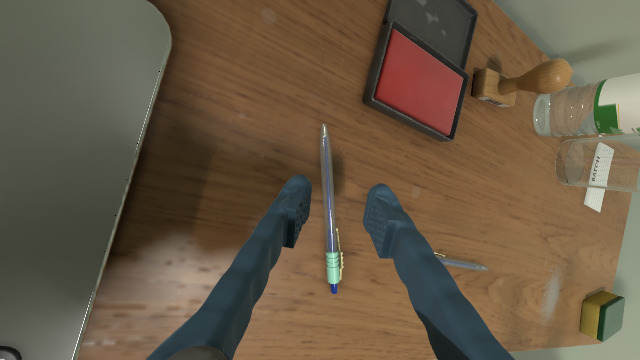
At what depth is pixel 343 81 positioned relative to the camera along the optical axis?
0.221m

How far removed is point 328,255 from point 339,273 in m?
0.021

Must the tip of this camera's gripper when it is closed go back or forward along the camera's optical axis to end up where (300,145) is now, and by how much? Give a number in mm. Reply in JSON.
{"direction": "forward", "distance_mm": 32}

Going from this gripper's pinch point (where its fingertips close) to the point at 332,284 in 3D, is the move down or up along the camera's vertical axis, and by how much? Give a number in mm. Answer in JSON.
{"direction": "down", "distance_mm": 74}

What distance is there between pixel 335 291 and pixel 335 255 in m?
0.033

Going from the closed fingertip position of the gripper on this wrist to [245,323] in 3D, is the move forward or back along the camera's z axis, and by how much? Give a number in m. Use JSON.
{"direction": "back", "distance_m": 0.083}

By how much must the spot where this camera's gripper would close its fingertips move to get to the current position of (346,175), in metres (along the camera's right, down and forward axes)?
(0.011, -0.019, 0.053)

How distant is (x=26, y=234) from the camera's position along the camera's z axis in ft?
0.416

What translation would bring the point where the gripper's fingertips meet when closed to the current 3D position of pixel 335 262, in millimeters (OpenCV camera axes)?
(1, 54, 44)

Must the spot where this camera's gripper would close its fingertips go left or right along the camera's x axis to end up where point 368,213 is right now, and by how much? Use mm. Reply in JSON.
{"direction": "right", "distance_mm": 19}

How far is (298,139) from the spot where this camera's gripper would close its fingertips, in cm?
6.3

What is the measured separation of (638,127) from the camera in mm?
281

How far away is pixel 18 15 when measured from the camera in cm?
12.0

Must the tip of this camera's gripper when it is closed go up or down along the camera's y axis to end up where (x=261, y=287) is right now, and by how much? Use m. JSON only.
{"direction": "down", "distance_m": 0.029}

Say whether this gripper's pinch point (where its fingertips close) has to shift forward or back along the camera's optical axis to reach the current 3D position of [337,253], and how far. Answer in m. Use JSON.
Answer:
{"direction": "forward", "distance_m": 0.045}

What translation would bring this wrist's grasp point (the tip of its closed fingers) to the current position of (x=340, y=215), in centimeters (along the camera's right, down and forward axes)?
(0.6, 1.6, 5.4)

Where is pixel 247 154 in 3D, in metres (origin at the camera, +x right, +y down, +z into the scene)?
(-0.052, -0.018, 0.189)

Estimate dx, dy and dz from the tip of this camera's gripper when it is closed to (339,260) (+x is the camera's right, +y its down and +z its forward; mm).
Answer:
(5, 54, 49)

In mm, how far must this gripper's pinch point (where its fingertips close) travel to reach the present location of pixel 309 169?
48

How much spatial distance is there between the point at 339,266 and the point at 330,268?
0.41 inches
